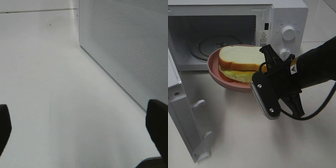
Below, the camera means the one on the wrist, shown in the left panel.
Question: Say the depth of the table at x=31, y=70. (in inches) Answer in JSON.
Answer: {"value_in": 19.0}

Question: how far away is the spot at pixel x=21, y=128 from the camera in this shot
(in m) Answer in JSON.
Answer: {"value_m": 0.376}

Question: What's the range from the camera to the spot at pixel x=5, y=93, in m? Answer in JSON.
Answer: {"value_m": 0.433}

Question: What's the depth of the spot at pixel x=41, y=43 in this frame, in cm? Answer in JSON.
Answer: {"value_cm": 55.8}

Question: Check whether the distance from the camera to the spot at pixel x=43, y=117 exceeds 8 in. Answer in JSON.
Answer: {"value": true}

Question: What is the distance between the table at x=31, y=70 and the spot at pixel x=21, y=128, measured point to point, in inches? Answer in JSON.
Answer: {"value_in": 6.8}

